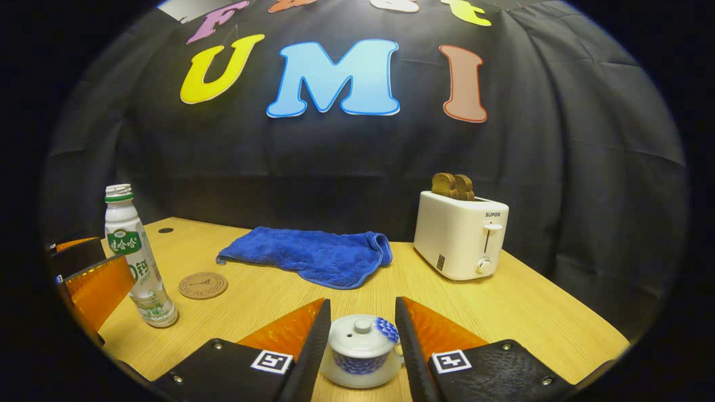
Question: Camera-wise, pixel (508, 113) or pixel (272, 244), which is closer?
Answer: pixel (272, 244)

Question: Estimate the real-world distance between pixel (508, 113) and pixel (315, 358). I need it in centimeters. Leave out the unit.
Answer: 81.5

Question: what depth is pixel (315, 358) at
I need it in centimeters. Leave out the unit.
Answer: 7.9

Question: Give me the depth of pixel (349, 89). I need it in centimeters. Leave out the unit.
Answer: 50.5

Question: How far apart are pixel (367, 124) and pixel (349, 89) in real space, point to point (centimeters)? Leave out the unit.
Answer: 12.4

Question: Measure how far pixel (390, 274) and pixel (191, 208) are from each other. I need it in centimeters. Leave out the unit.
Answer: 66.9

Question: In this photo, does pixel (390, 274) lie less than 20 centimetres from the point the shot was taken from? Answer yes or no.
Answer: No

